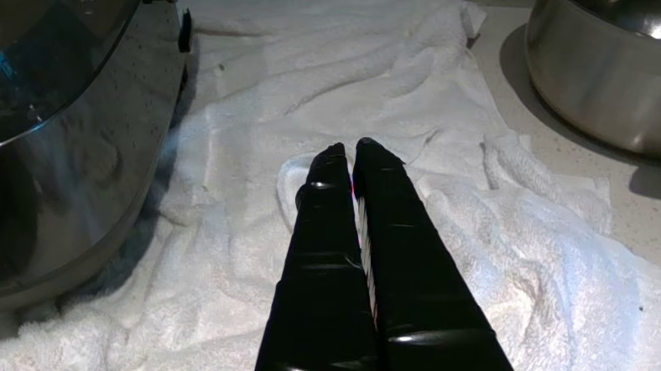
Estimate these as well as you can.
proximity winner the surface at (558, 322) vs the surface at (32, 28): The surface at (32, 28)
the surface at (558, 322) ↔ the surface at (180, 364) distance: 8 in
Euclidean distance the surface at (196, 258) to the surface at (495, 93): 12 in
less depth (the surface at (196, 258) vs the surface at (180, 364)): The surface at (180, 364)
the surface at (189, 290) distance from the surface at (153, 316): 1 in
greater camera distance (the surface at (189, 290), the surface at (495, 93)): The surface at (495, 93)
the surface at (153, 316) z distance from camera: 13 in
